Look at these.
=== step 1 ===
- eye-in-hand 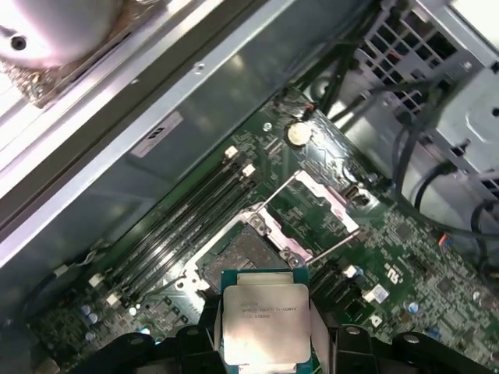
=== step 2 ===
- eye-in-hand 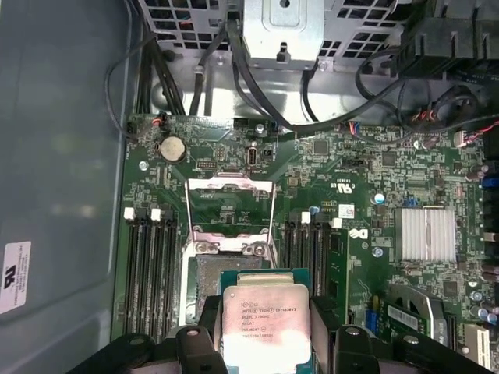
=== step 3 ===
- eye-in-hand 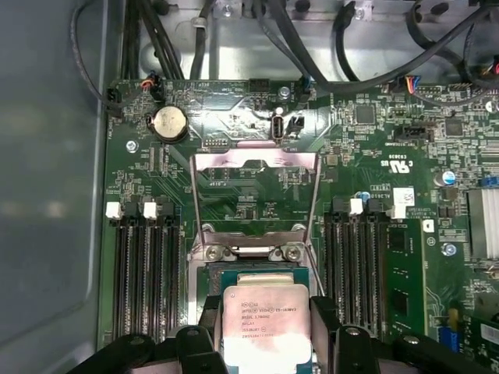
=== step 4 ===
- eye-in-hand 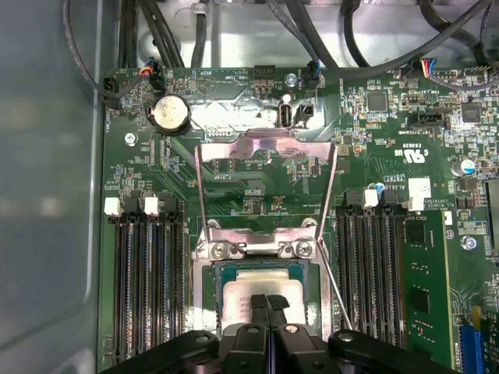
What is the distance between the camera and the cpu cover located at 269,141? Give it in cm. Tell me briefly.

Roughly 12.9 centimetres.

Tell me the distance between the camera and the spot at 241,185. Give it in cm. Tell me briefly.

It's roughly 17.9 centimetres from the lens.

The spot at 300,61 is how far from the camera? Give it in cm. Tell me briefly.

The spot at 300,61 sits about 20.1 centimetres away.

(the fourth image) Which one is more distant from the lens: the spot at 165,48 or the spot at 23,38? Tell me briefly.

The spot at 165,48 is further.

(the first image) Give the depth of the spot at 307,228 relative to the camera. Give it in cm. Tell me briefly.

The depth is 26.3 centimetres.

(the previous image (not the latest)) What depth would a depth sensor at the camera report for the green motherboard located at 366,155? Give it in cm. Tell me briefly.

The depth is 19.4 centimetres.

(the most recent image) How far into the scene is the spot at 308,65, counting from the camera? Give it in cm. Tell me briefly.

Somewhere near 17.4 centimetres.

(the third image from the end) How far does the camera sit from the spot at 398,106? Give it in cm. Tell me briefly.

I'd say 25.7 centimetres.

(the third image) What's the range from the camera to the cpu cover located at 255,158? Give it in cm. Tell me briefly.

The depth is 14.1 centimetres.

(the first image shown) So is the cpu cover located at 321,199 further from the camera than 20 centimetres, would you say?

Yes

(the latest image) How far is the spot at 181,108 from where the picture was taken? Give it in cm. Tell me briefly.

It's 17.6 centimetres away.

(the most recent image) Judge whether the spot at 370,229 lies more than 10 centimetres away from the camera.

Yes

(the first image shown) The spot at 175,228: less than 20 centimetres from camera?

No

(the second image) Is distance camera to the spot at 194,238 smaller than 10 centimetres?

No

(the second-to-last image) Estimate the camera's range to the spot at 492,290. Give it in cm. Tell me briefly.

The depth is 18.6 centimetres.

